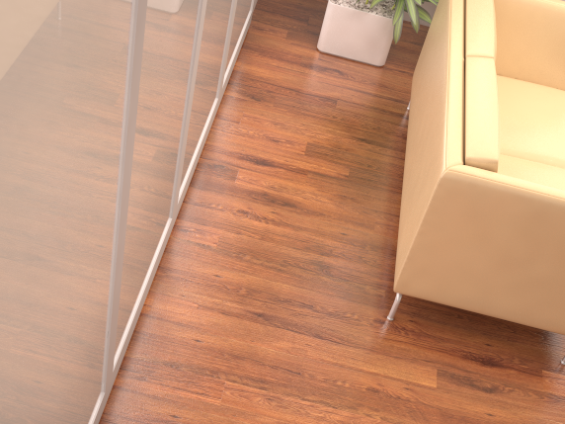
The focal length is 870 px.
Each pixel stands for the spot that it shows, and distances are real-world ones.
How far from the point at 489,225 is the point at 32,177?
7.26 feet

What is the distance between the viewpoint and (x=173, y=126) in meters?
3.24

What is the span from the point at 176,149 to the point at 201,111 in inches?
23.1

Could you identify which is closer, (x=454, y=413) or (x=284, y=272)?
(x=454, y=413)

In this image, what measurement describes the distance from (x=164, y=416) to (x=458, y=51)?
2081mm

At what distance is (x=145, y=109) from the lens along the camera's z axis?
8.47 ft

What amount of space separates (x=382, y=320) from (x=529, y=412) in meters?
0.72

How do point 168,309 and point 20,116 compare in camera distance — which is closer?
point 20,116

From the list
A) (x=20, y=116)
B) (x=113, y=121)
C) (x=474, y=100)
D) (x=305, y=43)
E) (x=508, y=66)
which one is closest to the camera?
(x=20, y=116)

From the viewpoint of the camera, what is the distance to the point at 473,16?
4276 mm

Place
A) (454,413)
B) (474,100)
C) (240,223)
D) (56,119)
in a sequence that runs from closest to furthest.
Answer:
(56,119)
(454,413)
(474,100)
(240,223)

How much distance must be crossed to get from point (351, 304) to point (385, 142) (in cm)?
133

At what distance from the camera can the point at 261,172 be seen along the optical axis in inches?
174

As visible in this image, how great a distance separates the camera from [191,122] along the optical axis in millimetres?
3747

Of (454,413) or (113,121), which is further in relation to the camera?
(454,413)

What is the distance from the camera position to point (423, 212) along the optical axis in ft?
11.3

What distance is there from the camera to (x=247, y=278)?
3.80m

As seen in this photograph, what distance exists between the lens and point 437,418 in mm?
3392

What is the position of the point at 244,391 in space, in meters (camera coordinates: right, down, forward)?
(-0.15, 0.69, 3.30)

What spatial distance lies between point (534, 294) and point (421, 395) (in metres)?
0.62

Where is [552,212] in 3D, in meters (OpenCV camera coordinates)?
(1.01, 0.01, 3.33)

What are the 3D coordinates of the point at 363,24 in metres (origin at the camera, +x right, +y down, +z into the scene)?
(0.47, -1.07, 5.33)

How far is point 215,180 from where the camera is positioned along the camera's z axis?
4.29 m
